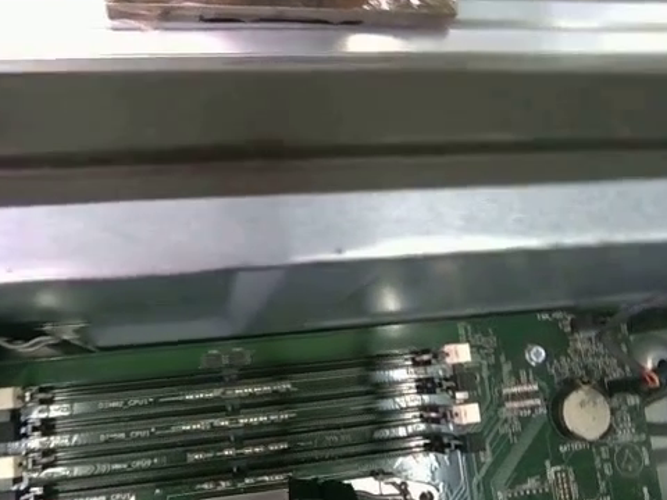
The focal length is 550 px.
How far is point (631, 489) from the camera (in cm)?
21.1
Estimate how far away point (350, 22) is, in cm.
24.9
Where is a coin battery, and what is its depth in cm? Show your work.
Pixel: (580, 410)
Opposite edges: (552, 401), (610, 420)
Span in pixels = √((610 - 552)² + (420 - 401)²) = 61 px
Real span ≈ 2.3 cm
Distance = focal length · real span / span in pixels = 550 · 2.3 / 61 = 20.7 cm
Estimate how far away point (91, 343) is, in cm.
17.9
